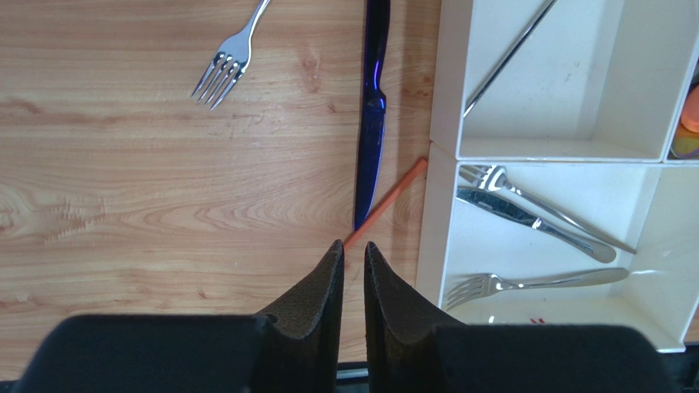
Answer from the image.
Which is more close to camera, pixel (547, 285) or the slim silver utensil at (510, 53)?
The slim silver utensil at (510, 53).
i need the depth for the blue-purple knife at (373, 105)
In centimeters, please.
29 cm.
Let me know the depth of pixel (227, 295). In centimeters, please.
Approximately 35 cm.
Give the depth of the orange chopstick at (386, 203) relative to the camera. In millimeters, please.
Its depth is about 322 mm.
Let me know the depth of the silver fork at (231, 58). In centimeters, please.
Roughly 28 cm.
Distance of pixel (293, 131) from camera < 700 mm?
yes
